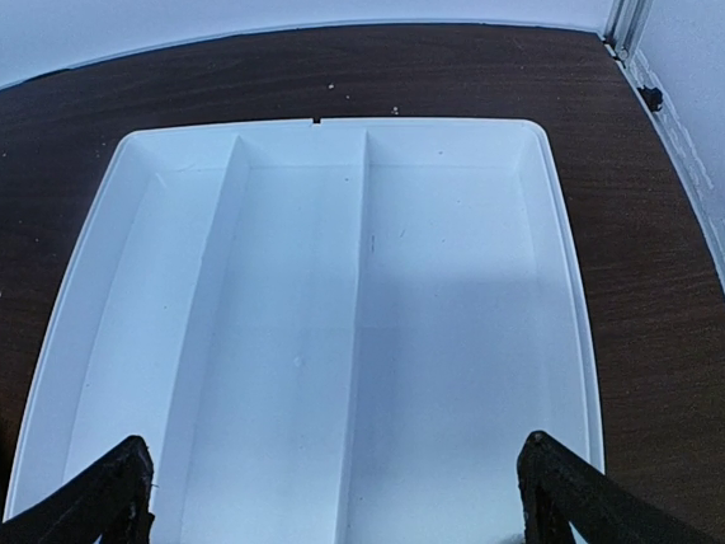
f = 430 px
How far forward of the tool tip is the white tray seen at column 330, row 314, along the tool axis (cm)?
12.8

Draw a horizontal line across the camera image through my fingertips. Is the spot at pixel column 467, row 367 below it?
no

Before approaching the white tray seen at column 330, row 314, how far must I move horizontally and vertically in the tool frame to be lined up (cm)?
left: 0.2 and down: 4.2

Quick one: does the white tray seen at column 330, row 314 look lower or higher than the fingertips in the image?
higher

